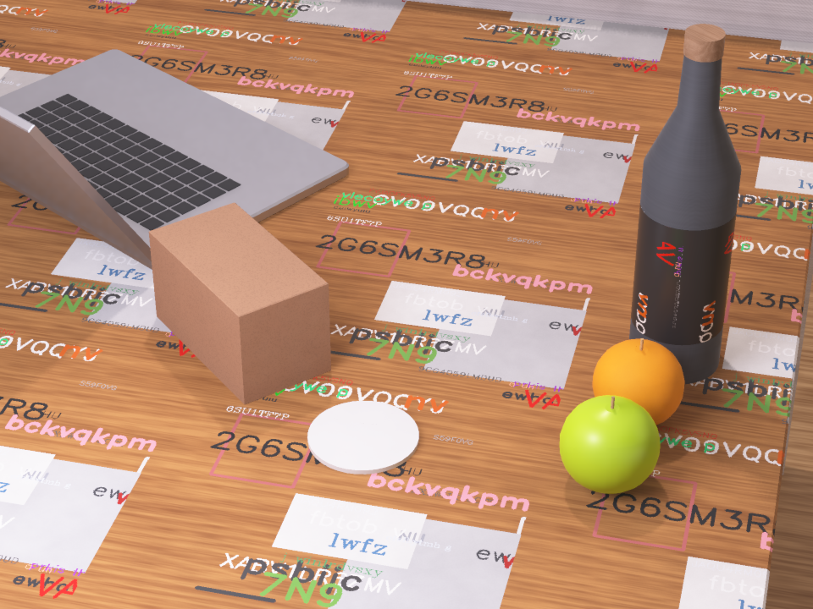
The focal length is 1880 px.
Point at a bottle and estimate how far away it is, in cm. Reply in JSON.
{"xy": [688, 217], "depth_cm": 145.6}
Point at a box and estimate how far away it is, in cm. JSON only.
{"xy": [241, 302], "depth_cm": 149.1}
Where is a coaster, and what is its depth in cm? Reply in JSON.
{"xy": [363, 437], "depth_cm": 148.4}
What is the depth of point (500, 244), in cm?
172.2
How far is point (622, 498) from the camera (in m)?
1.430
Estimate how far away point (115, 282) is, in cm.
167.2
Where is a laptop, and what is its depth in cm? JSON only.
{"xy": [147, 152], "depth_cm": 183.5}
